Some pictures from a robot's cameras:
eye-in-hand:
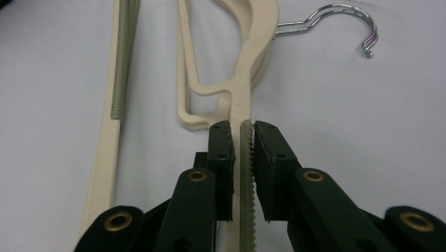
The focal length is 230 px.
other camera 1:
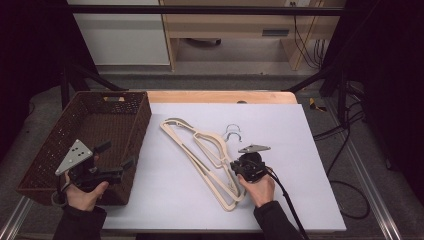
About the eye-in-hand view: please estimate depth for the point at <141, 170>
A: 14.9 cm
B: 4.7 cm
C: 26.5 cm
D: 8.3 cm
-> A
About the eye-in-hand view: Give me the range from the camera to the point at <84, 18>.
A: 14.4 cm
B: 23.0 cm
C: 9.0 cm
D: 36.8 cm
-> B
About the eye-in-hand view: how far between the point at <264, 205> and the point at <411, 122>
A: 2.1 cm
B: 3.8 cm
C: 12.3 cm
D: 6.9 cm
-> C
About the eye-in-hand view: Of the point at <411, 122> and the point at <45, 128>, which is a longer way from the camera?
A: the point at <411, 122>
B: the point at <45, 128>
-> B
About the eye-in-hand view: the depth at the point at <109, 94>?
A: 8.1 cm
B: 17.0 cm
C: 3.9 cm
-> B
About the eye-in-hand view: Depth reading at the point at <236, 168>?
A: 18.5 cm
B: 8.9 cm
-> B
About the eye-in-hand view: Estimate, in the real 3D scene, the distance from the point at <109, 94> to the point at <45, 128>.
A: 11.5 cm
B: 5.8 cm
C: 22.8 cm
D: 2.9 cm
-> B
